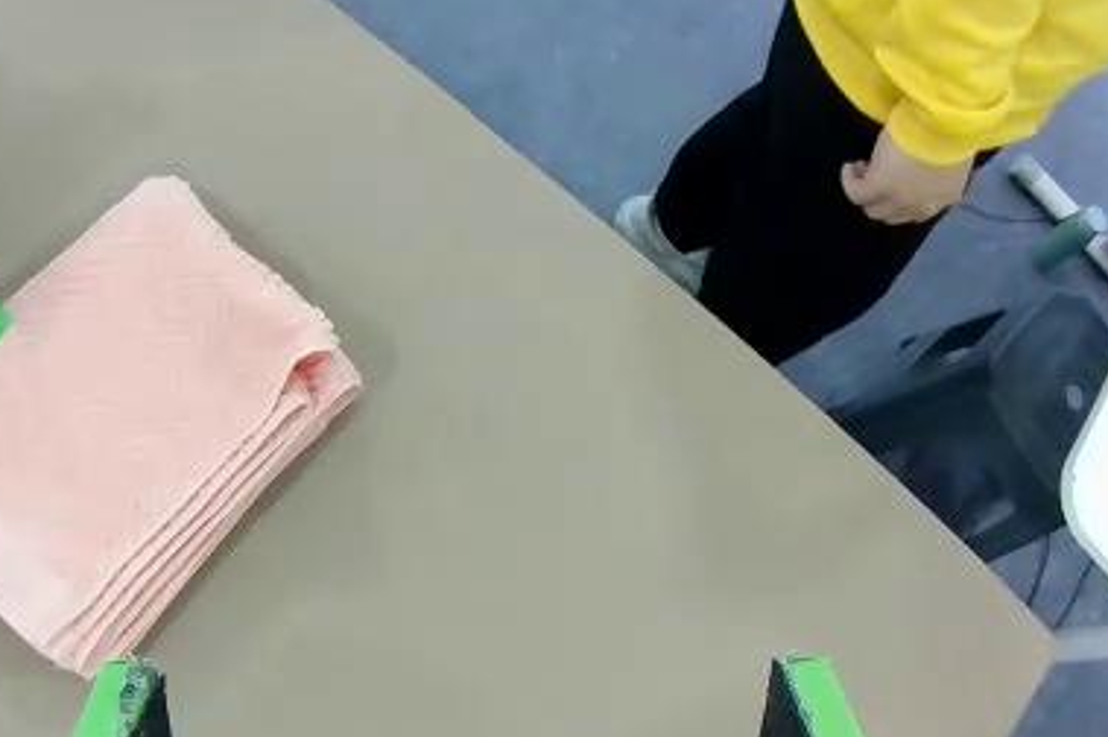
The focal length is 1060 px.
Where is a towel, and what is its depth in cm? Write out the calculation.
Position in the image: (118, 457)
Endpoints: (15, 319), (230, 534)
Apparent span = sqrt((230 - 15)**2 + (534 - 319)**2) = 304 px
Real span ~ 18.6 cm
Depth = focal length * real span / apparent span = 1060 * 18.6 / 304 = 64.9 cm
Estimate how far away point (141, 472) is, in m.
0.594
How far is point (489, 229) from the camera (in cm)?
71.2
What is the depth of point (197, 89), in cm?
71.7
